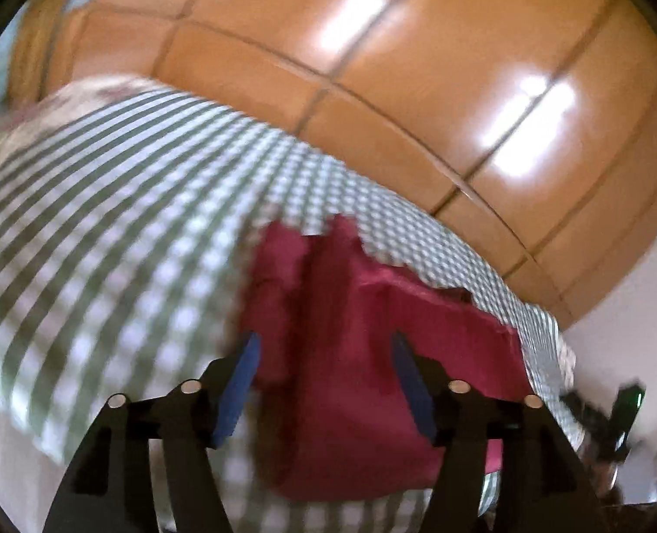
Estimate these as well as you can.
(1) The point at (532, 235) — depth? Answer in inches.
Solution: 25.9 in
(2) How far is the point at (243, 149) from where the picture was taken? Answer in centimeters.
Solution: 35.4 cm
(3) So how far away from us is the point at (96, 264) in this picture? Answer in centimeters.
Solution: 13.5 cm
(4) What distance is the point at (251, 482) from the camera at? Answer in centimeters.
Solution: 11.3 cm
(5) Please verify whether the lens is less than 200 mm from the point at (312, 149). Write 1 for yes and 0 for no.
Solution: 0
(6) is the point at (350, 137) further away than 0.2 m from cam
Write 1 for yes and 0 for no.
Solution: 1
